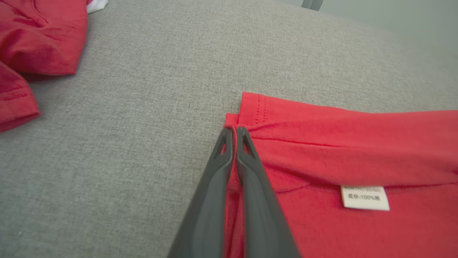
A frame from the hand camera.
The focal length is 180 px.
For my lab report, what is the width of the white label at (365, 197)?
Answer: 1.4 centimetres
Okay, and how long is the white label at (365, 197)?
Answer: 2.9 centimetres
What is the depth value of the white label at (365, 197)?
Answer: 10.6 centimetres
